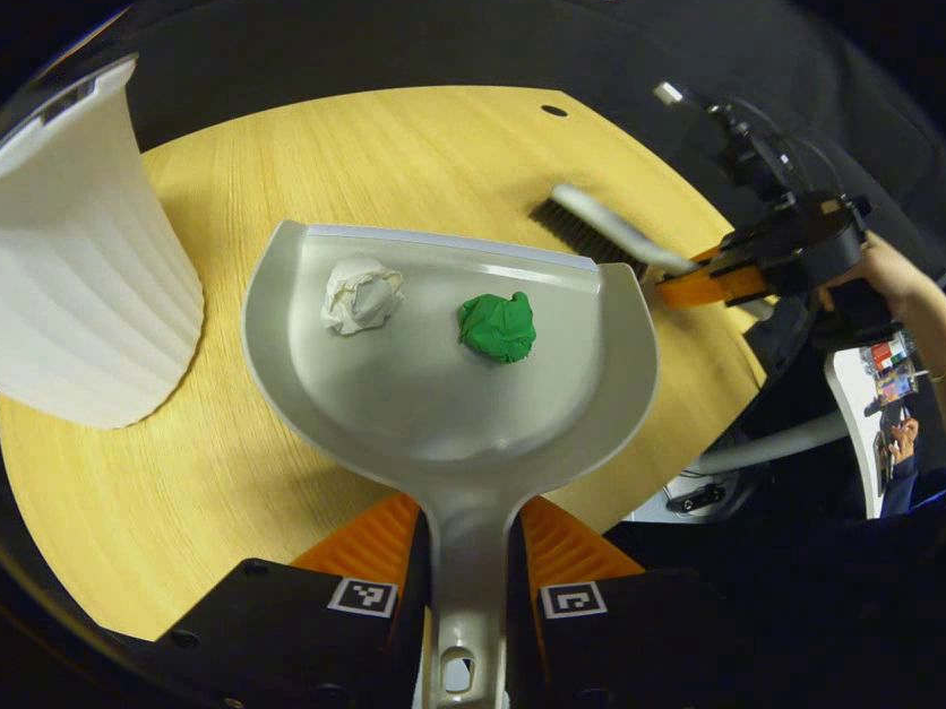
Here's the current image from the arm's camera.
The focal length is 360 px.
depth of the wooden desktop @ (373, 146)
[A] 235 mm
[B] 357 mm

B

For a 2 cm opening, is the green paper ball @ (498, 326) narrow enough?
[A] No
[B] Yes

A

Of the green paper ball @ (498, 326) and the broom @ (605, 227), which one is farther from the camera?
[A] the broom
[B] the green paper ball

A

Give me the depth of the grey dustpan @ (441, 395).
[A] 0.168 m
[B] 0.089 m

A

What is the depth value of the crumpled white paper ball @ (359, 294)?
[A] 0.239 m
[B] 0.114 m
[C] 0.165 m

C

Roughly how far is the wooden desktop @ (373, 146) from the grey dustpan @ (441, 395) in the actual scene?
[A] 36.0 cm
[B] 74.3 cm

A

